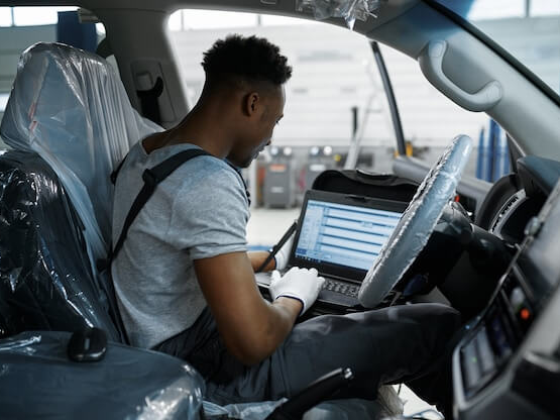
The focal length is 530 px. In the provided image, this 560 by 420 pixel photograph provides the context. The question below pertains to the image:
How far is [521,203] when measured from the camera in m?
1.43

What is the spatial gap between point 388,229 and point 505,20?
1.27m

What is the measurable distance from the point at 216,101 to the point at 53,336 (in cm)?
64

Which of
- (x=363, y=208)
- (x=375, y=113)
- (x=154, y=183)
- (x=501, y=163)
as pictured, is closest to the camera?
(x=154, y=183)

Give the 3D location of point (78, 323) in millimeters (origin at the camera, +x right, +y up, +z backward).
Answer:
(-473, -266, -1235)

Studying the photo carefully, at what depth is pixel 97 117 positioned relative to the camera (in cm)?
152

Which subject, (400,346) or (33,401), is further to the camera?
(400,346)

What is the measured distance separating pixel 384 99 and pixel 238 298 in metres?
4.06

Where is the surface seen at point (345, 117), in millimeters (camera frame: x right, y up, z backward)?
(1182, 1665, -9539)

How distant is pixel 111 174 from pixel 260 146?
18.0 inches

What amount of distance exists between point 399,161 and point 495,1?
177 cm

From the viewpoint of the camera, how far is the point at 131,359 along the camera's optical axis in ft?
3.24

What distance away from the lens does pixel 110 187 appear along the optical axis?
155 centimetres

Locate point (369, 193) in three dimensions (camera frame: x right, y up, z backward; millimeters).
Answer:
(354, 66, -2084)

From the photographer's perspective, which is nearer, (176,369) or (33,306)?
(176,369)

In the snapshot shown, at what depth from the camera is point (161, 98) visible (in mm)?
2387

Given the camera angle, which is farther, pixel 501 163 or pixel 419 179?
pixel 501 163

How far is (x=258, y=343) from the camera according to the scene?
3.70 ft

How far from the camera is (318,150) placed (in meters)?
9.01

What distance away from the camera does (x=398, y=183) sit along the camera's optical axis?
200cm

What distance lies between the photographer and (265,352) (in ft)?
3.79

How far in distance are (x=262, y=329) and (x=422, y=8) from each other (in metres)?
1.14

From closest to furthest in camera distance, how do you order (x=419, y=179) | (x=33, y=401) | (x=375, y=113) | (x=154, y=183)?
(x=33, y=401) → (x=154, y=183) → (x=419, y=179) → (x=375, y=113)
